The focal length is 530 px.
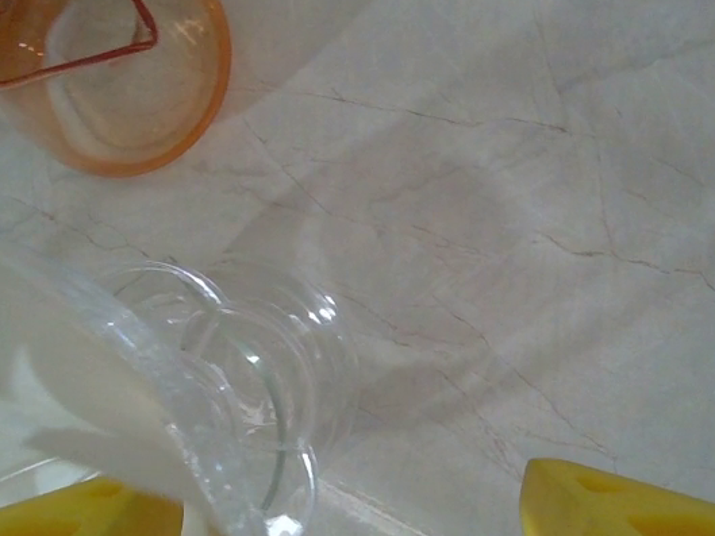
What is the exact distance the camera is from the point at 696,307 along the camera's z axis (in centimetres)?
22.6

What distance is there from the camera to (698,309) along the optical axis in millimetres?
226

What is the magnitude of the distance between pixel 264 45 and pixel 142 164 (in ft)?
0.254

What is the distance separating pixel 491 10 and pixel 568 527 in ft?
0.716

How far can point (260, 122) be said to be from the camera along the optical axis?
0.241m

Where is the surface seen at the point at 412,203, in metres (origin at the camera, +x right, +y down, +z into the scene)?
(0.024, -0.028, 0.236)

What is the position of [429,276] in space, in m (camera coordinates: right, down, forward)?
(0.031, 0.004, 0.235)

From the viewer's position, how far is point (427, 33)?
0.772ft

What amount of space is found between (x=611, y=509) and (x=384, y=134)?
0.626ft

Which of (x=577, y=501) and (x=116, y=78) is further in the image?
(x=116, y=78)

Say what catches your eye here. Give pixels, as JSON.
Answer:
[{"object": "clear dripper", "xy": [253, 370]}]

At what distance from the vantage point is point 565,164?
0.757 feet

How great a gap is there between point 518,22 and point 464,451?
0.616ft

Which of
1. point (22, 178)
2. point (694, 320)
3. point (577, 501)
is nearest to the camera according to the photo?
point (577, 501)

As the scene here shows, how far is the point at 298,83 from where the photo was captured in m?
0.240

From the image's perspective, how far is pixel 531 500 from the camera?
3.50 inches

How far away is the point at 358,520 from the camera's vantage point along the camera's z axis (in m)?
0.237

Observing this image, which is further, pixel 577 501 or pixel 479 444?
pixel 479 444
